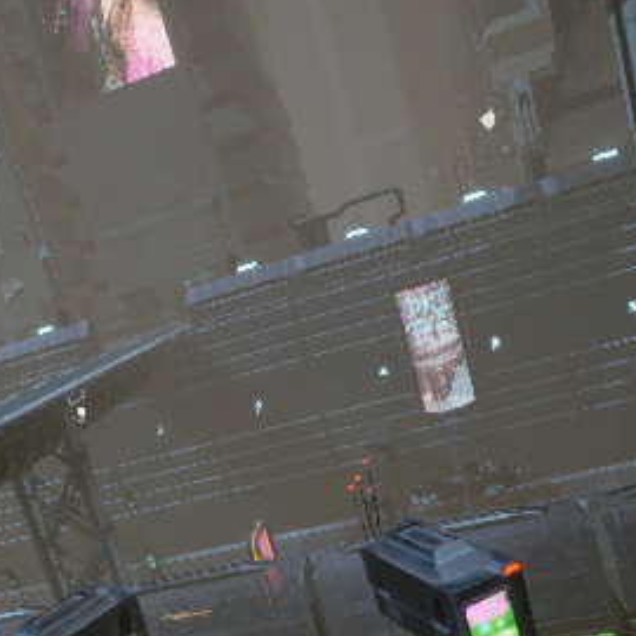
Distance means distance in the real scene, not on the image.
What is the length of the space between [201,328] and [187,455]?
6.97m

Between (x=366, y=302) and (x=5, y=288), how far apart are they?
28.7 metres

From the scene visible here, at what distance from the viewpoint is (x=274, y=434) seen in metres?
39.5

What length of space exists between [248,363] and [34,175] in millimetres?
30361

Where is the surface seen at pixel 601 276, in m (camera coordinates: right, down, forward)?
(12.75, -1.51, 37.69)

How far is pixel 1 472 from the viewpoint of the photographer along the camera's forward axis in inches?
827

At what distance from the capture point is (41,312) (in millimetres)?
52896

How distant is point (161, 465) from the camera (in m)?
40.1

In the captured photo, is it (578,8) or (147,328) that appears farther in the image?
(147,328)

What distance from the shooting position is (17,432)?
21822mm

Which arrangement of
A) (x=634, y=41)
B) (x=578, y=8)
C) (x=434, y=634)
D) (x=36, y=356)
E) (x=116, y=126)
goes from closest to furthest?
1. (x=434, y=634)
2. (x=634, y=41)
3. (x=578, y=8)
4. (x=36, y=356)
5. (x=116, y=126)

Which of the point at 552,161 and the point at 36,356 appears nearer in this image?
the point at 36,356

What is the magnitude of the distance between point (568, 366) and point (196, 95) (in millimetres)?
28794

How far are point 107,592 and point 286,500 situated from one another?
27.6 meters

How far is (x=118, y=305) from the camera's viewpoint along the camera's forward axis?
53812 mm

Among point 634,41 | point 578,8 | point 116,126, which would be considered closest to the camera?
point 634,41

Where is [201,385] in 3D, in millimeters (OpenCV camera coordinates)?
(-6346, 3733, 39548)

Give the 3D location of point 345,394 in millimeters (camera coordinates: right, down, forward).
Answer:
(1193, 4168, 39213)

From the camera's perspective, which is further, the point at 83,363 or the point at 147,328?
the point at 147,328

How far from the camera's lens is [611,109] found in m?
43.4

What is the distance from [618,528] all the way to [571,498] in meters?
14.4

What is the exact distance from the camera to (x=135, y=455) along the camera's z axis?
40.4 m

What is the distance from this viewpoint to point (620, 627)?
74.9 feet
